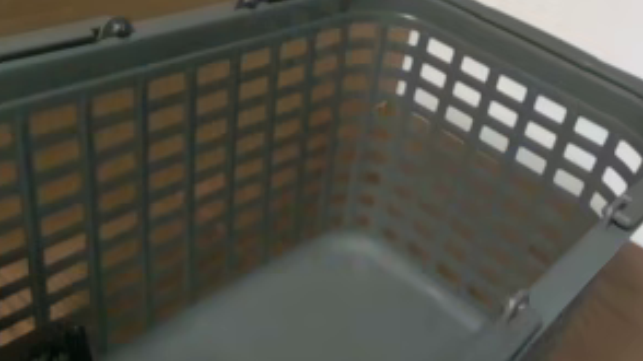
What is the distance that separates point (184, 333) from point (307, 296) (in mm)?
104

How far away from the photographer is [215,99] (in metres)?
0.512

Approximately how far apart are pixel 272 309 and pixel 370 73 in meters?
0.210

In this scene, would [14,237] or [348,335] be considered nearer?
[14,237]

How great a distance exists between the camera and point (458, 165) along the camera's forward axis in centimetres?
58.2

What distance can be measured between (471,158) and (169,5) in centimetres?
28.5

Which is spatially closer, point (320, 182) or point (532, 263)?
point (532, 263)

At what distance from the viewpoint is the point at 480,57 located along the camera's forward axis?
1.774 ft

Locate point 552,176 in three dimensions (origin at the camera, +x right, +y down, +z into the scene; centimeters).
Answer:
(17.4, -0.3, 51.8)

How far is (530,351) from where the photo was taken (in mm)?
297

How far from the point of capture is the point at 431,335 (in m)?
0.602

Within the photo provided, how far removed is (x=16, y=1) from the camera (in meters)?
0.521

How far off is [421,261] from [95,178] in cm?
30.6

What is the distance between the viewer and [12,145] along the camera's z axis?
0.399 meters

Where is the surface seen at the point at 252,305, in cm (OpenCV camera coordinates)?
(-5.3, 10.0, 60.7)

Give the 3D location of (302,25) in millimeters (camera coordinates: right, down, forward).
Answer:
(-13, -116, 530)

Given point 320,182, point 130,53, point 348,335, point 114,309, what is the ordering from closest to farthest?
1. point 130,53
2. point 114,309
3. point 348,335
4. point 320,182

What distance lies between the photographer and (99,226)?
0.472 m

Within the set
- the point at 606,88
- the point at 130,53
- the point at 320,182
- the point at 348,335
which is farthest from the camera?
the point at 320,182

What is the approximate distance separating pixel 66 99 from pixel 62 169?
1.76 inches

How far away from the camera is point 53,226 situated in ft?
1.503

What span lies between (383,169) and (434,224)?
2.62 inches

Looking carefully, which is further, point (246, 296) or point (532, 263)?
point (246, 296)
